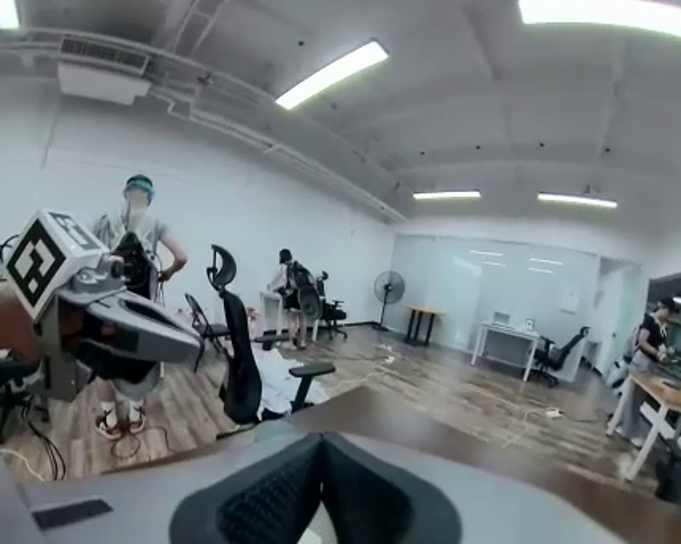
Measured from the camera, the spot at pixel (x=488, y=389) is 2.7 meters away.
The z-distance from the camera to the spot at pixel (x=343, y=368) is 2.9 meters.
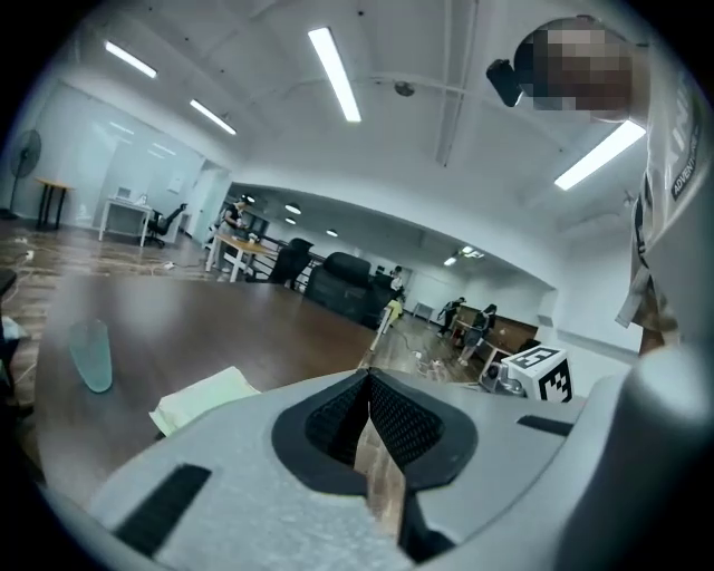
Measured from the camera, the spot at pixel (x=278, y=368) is 0.4 meters away.
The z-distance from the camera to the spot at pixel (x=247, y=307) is 0.6 meters.
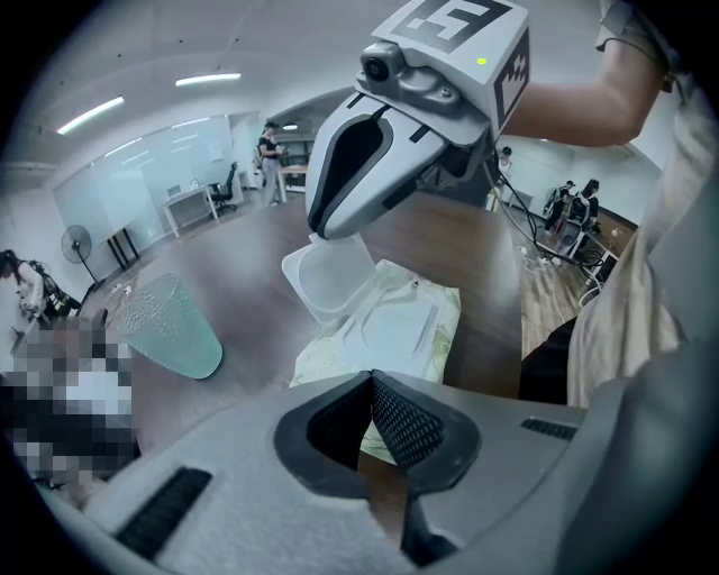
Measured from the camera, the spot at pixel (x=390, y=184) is 0.1 meters away.
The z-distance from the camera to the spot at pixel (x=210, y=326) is 0.2 meters.
